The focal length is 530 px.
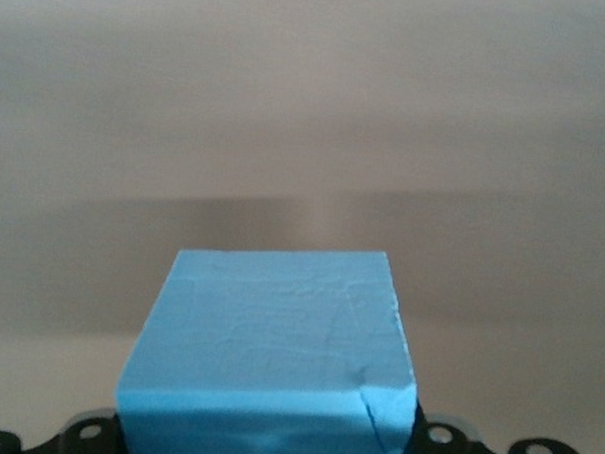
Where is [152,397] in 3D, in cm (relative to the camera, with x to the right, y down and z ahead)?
(-3.1, 3.6, 11.2)

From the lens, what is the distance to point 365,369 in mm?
118

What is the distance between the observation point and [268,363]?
0.392ft

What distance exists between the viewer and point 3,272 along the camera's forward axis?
0.825 ft

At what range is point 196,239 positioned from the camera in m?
0.242

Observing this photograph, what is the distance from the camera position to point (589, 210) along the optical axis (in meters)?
0.230

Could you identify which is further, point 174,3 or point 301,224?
point 301,224

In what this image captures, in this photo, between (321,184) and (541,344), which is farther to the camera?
(541,344)

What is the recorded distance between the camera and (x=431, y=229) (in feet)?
0.775

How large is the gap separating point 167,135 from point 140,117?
0.013m

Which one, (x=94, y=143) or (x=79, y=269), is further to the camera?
(x=79, y=269)

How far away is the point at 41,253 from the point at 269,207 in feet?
0.360

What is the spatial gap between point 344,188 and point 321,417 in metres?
0.130

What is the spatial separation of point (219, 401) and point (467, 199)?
0.155 metres

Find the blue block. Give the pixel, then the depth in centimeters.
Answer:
(268, 348), 12.4 centimeters

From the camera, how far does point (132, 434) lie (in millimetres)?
115

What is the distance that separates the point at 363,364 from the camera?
11.9cm

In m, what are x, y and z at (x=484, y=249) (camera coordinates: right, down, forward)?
(0.083, 0.010, 0.240)
